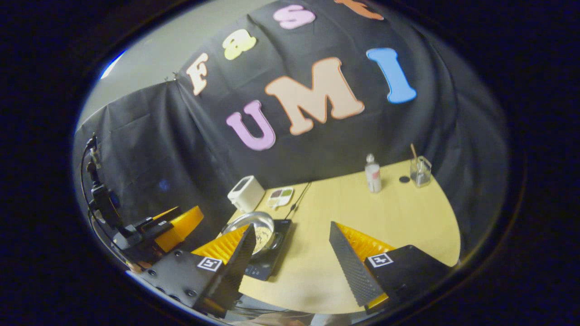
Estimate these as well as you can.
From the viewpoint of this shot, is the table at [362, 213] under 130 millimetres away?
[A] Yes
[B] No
B
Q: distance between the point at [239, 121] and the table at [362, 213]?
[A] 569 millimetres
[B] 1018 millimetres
A
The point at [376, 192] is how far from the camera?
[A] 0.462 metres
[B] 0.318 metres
B
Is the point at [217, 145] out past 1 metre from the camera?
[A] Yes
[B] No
B
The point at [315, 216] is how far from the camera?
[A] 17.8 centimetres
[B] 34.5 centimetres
B
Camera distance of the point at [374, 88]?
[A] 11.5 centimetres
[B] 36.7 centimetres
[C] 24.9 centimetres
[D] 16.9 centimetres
B
